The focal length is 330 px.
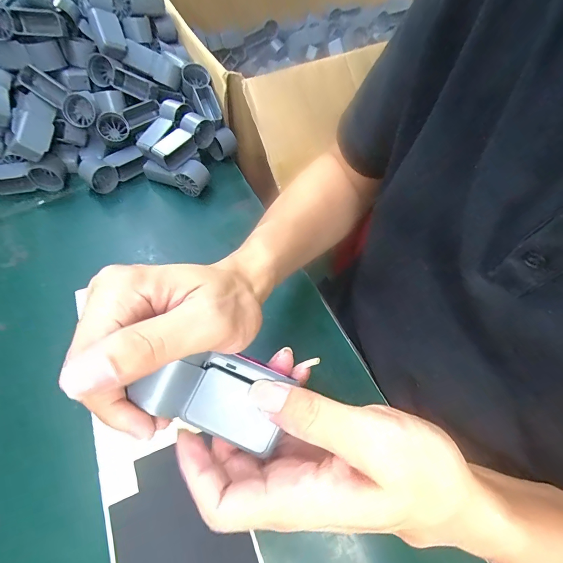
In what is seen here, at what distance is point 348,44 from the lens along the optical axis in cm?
81.1

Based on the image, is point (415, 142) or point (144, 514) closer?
point (415, 142)

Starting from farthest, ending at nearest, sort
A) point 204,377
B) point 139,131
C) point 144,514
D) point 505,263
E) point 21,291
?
point 139,131
point 21,291
point 144,514
point 505,263
point 204,377

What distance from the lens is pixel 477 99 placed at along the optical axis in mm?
202

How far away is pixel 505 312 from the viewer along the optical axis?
0.24 meters

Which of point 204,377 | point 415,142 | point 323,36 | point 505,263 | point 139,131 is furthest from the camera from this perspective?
point 323,36

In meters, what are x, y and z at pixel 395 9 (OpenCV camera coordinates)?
(0.274, -0.654, 0.800)

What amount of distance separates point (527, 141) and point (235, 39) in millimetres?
862

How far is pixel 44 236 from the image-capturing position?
424 millimetres

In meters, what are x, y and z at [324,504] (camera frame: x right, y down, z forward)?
(0.019, 0.099, 0.146)

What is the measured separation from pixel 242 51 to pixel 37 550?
976mm

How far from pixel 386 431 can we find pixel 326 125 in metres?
0.45

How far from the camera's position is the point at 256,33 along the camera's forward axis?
0.83 metres

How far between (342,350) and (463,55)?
28.1 cm

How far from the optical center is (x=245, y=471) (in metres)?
0.18

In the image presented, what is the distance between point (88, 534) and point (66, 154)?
45.7cm

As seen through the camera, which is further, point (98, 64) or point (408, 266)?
point (98, 64)

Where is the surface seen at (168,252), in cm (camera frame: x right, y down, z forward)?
(-14.2, -3.6, 41.8)

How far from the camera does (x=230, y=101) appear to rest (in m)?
0.48

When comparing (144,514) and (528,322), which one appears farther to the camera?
(144,514)

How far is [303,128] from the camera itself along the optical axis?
0.49 m

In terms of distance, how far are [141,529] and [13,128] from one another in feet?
1.61

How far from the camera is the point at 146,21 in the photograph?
523 millimetres
